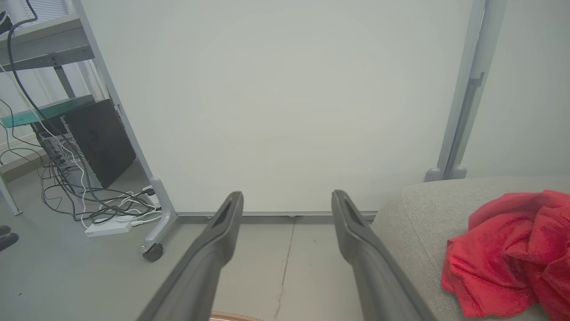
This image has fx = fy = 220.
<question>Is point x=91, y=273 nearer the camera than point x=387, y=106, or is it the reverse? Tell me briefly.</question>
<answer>Point x=387, y=106, I think.</answer>
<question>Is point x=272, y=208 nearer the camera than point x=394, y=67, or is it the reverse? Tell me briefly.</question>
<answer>Point x=394, y=67, I think.</answer>
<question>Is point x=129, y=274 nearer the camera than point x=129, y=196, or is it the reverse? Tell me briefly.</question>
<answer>Point x=129, y=274, I think.</answer>
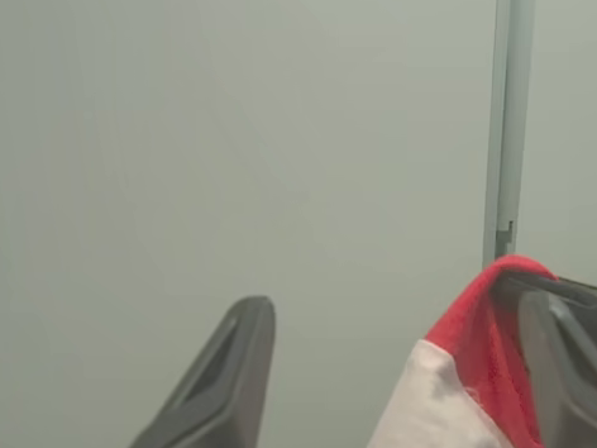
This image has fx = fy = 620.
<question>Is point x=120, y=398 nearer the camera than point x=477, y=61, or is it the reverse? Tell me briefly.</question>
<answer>Point x=120, y=398, I think.</answer>
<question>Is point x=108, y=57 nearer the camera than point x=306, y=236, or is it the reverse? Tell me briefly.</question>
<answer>Point x=108, y=57, I think.</answer>
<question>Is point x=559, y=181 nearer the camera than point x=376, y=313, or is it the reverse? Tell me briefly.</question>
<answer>Point x=376, y=313, I think.</answer>
